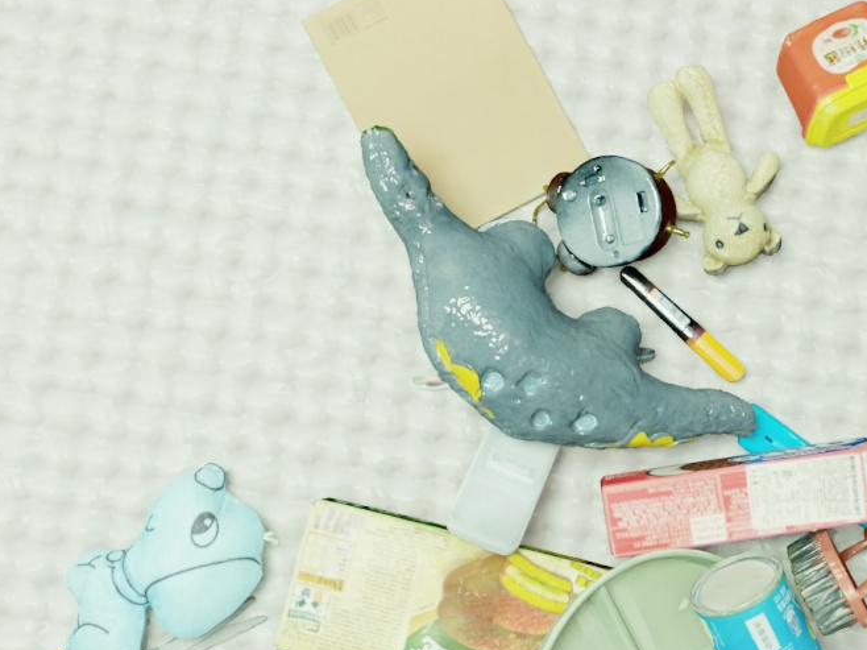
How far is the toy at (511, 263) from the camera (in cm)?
86.2
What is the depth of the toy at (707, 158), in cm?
91.5
